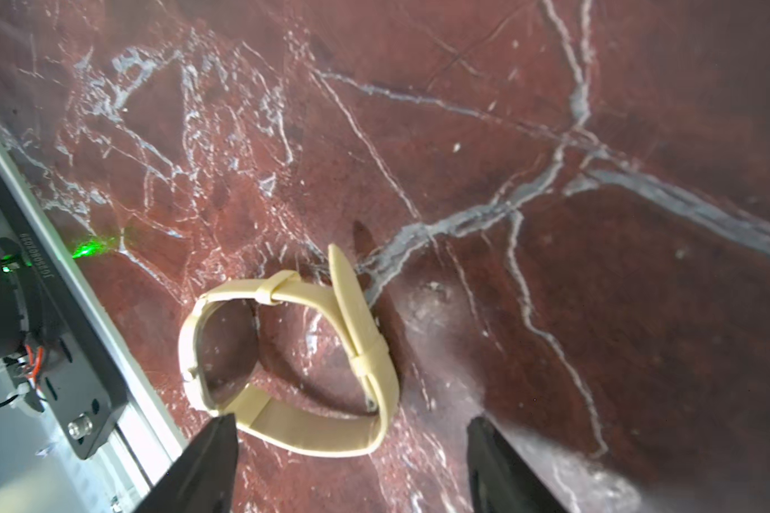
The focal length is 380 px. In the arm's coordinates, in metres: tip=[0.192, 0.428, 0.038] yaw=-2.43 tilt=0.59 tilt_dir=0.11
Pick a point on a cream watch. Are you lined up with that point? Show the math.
Cream watch: pixel (360, 332)
Where the gripper would land: (371, 404)
Gap right in the image ~ -0.004 m
Gap up in the image ~ 0.020 m
Image right, in the arm's axes = (cos(yaw), sin(yaw)) = (cos(-2.43), sin(-2.43)) = (-0.757, -0.653)
Image up, in the arm's axes = (-sin(yaw), cos(yaw)) = (0.653, -0.757)
Move = gap right * image right + gap up * image up = -0.004 * (-0.757, -0.653) + 0.020 * (0.653, -0.757) = (0.016, -0.013) m
Goal = tip + move = (0.192, 0.428) + (0.016, -0.013) = (0.208, 0.415) m
Length of the move = sqrt(0.016**2 + (-0.013)**2) = 0.021 m
Lined up (within 0.02 m)? 0.021 >= 0.02, so no
